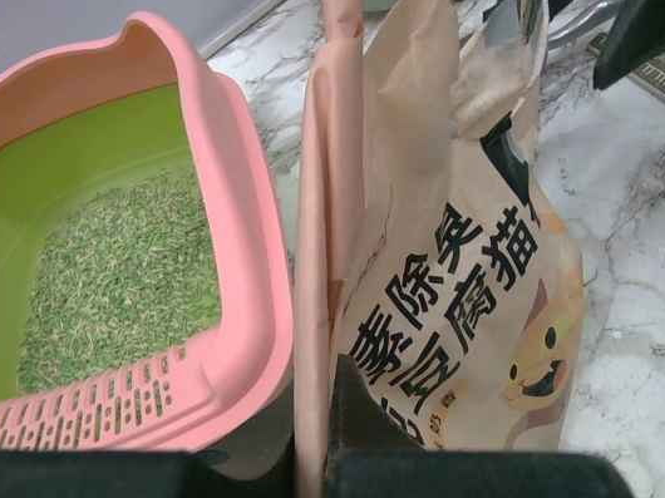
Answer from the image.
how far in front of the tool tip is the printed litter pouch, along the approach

3.2 cm

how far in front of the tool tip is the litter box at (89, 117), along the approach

35.3 cm

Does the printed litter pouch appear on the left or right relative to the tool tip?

right

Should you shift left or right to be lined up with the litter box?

left

